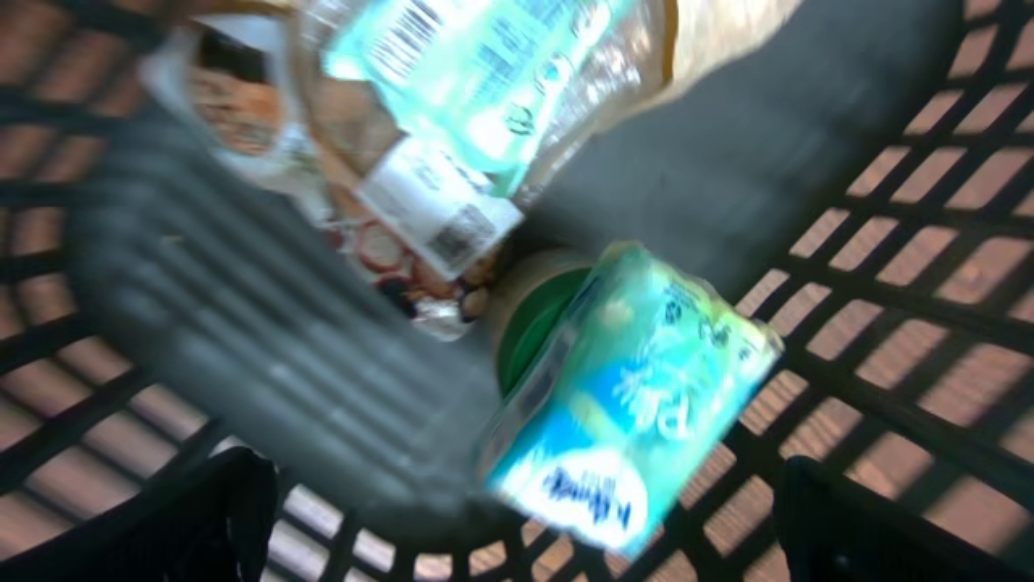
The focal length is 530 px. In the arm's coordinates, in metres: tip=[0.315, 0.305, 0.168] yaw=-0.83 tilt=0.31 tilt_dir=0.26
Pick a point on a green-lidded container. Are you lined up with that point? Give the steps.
Green-lidded container: pixel (540, 285)
Where the gripper would land: (472, 317)
Gap right in the image ≈ 0.019 m
Gap up in the image ≈ 0.021 m
Image right, in the arm's axes = (cos(yaw), sin(yaw)) = (cos(-0.83), sin(-0.83)) = (0.675, -0.738)
Image up, in the arm's axes = (-sin(yaw), cos(yaw)) = (0.738, 0.675)
Move = gap right × image right + gap up × image up = 0.019 × (0.675, -0.738) + 0.021 × (0.738, 0.675) = (0.028, 0.000) m
Target = tip + move = (0.315, 0.305) + (0.028, 0.000) = (0.343, 0.305) m
Length of the move = √(0.028² + 0.000²) = 0.028 m
Lined up (within 0.02 m)? 0.028 ≥ 0.02, so no
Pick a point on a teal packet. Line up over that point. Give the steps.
Teal packet: pixel (643, 374)
Where the gripper would land: (472, 317)
Gap right in the image ≈ 0.037 m
Gap up in the image ≈ 0.007 m (measured parallel to the ground, though from here the point appears below the landing spot)
Image right, in the arm's axes = (cos(yaw), sin(yaw)) = (cos(-0.83), sin(-0.83)) = (0.675, -0.738)
Image up, in the arm's axes = (-sin(yaw), cos(yaw)) = (0.738, 0.675)
Move = gap right × image right + gap up × image up = 0.037 × (0.675, -0.738) + 0.007 × (0.738, 0.675) = (0.030, -0.023) m
Target = tip + move = (0.315, 0.305) + (0.030, -0.023) = (0.345, 0.282) m
Length of the move = √(0.030² + (-0.023)²) = 0.038 m
Lined up before moving (within 0.02 m)? 0.038 ≥ 0.02, so no
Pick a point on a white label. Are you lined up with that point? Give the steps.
White label: pixel (425, 193)
Where the gripper would land: (472, 317)
Gap right in the image ≈ -0.018 m
Gap up in the image ≈ 0.050 m
Image right, in the arm's axes = (cos(yaw), sin(yaw)) = (cos(-0.83), sin(-0.83)) = (0.675, -0.738)
Image up, in the arm's axes = (-sin(yaw), cos(yaw)) = (0.738, 0.675)
Move = gap right × image right + gap up × image up = -0.018 × (0.675, -0.738) + 0.050 × (0.738, 0.675) = (0.025, 0.047) m
Target = tip + move = (0.315, 0.305) + (0.025, 0.047) = (0.340, 0.352) m
Length of the move = √(0.025² + 0.047²) = 0.053 m
Lined up (within 0.02 m)? 0.053 ≥ 0.02, so no
